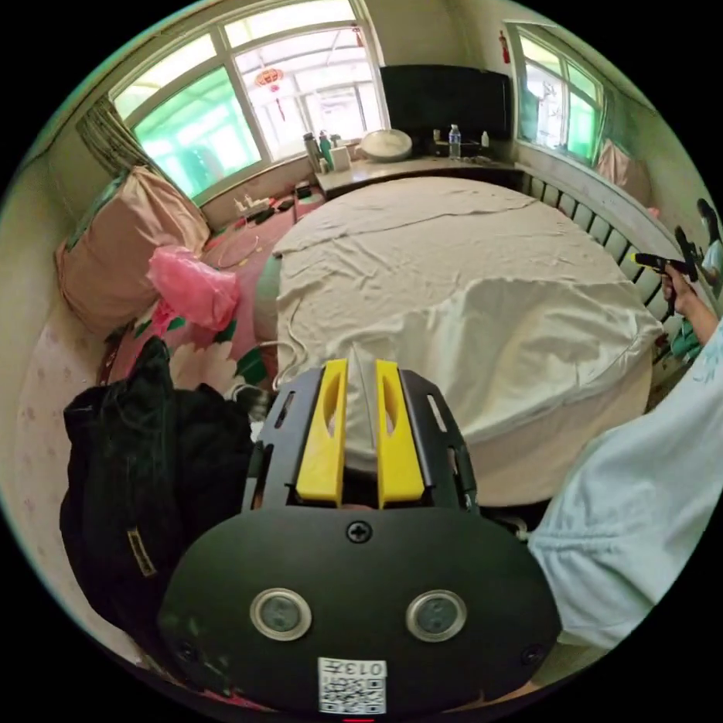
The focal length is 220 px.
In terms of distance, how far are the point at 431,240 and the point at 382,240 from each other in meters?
0.147

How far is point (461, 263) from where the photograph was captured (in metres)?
0.506

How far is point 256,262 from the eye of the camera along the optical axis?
0.859 m

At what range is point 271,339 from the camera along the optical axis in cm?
48.9

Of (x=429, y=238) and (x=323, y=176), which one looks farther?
(x=323, y=176)

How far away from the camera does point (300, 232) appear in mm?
733

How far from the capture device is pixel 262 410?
18.42 inches

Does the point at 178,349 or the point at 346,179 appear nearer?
the point at 178,349

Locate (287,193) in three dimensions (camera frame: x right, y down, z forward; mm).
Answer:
(-563, -1275, 1313)

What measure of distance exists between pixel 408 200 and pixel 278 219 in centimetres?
76.2

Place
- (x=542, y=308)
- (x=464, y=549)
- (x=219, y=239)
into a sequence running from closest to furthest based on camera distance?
(x=464, y=549) < (x=542, y=308) < (x=219, y=239)

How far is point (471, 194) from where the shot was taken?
725 millimetres

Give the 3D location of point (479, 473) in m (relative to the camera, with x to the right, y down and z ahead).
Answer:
(0.182, 0.172, 0.281)

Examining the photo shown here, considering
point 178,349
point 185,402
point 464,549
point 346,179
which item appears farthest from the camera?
point 346,179

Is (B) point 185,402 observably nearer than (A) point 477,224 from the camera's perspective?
Yes

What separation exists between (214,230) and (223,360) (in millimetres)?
1484

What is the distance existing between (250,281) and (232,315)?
0.183 m

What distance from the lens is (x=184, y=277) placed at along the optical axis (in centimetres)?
55.8

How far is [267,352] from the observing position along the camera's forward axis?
0.470m

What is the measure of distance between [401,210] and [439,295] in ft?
1.564

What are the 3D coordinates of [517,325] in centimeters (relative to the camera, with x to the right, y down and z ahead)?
(29.9, -6.9, 35.2)

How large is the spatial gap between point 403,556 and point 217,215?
206.6 cm

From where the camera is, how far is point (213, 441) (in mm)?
220
